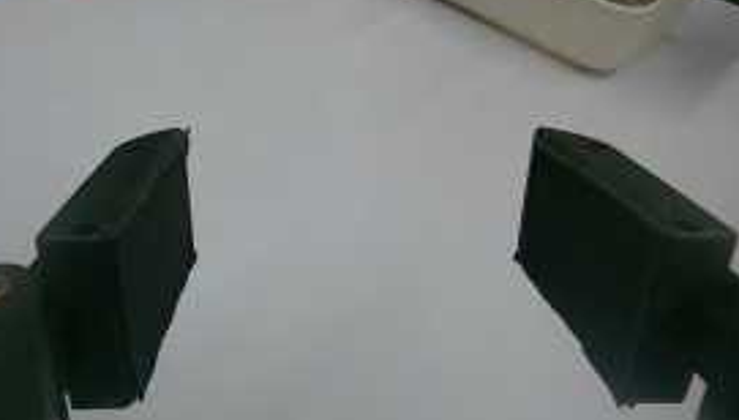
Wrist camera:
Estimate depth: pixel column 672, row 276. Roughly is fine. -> 80 millimetres
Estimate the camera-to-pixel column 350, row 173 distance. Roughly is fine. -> 306 millimetres
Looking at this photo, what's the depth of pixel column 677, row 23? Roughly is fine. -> 497 millimetres
